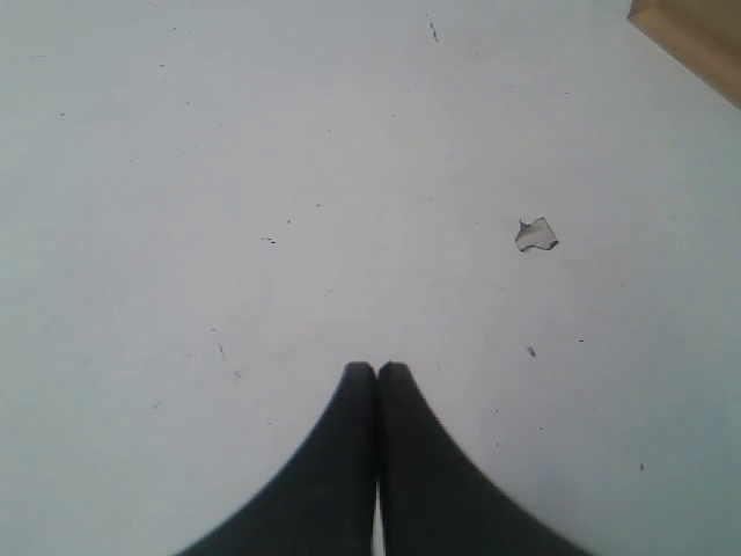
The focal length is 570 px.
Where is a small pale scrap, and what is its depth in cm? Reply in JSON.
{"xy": [536, 234], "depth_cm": 29.5}
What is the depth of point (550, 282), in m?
0.275
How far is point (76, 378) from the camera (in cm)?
26.0
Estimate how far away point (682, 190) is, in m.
0.306
